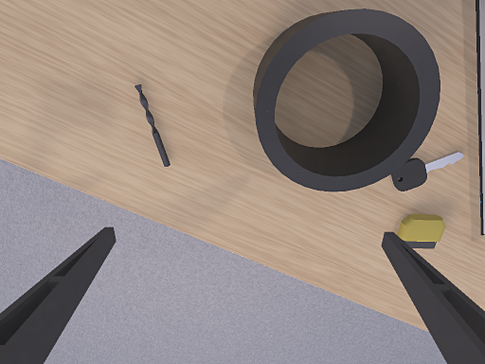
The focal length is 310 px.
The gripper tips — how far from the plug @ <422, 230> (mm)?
around 192 millimetres

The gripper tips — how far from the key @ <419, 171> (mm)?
around 175 millimetres

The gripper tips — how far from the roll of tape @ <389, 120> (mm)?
around 132 millimetres

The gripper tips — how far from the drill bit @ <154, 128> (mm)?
around 131 millimetres

